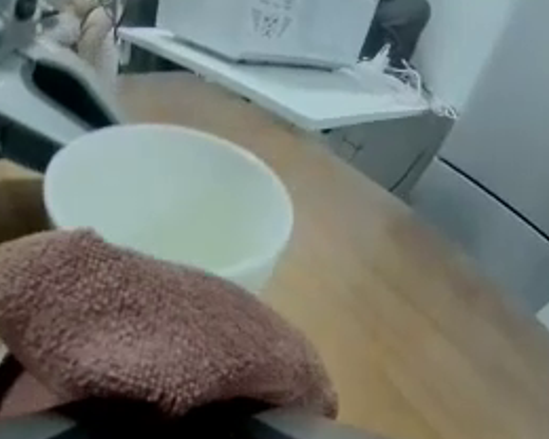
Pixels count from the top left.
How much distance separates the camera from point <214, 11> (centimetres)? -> 56.4 centimetres
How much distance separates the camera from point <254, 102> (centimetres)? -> 51.8 centimetres
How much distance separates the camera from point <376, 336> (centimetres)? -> 22.6 centimetres
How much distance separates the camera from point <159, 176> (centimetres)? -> 13.5 centimetres
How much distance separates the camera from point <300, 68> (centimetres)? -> 74.9 centimetres
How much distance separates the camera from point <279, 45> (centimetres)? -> 63.1 centimetres
